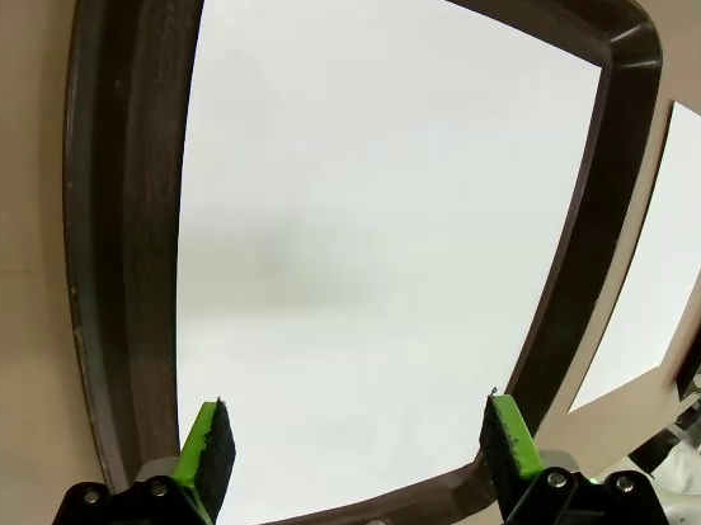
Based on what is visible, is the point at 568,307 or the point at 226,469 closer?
the point at 226,469

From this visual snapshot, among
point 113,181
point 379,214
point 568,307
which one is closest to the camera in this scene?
point 113,181

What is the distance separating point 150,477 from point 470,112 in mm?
187

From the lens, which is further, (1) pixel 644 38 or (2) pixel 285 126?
(1) pixel 644 38

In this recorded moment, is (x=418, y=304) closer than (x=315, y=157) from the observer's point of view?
No

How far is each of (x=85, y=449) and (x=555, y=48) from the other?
0.308m

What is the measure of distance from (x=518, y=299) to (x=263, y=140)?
185 millimetres

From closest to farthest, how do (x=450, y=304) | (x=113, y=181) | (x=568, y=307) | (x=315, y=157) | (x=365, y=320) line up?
(x=113, y=181) → (x=315, y=157) → (x=365, y=320) → (x=450, y=304) → (x=568, y=307)

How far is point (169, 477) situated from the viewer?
0.095 meters

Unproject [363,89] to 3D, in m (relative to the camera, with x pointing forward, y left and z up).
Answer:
(0.169, -0.005, 0.067)

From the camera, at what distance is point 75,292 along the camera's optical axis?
13.7 centimetres

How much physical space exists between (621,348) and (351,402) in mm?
310

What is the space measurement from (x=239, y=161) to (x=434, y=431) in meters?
0.219

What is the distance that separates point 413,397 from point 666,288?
32.5 cm

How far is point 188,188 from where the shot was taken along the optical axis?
6.13 inches

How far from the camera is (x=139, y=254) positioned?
0.515ft

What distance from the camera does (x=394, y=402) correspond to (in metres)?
0.255

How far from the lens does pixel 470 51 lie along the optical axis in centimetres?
18.2

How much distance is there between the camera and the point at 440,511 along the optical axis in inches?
12.98

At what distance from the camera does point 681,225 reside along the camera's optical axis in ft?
1.183

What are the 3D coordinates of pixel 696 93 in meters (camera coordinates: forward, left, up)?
(0.293, -0.296, 0.145)

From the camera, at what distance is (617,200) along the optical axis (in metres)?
0.248

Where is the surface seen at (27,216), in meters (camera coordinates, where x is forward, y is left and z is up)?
(0.136, 0.117, 0.017)
